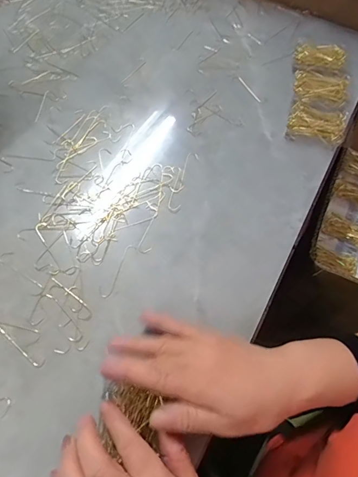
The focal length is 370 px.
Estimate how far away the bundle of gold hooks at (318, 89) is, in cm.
51.7
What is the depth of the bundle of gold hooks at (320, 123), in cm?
49.1
